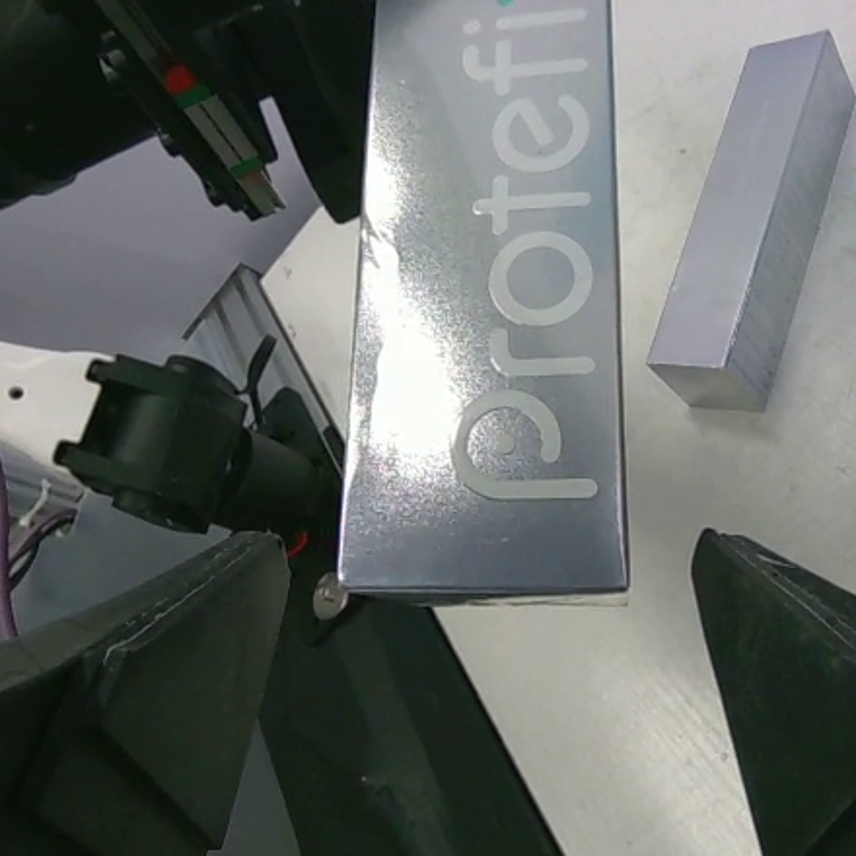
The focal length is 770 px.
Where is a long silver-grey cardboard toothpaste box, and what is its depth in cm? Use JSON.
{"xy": [485, 465], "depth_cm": 11.3}
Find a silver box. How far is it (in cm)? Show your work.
Position in the image: (718, 341)
Opposite edges: (698, 405), (821, 33)
Size in pixels = sqrt((821 - 698)^2 + (405 - 33)^2) = 392 px
Real size: about 17.4 cm
Distance from the camera = focal length * real size / size in pixels = 770 * 17.4 / 392 = 34.2 cm
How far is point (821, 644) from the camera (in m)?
0.096
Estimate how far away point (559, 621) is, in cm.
35.9
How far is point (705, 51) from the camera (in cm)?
43.9
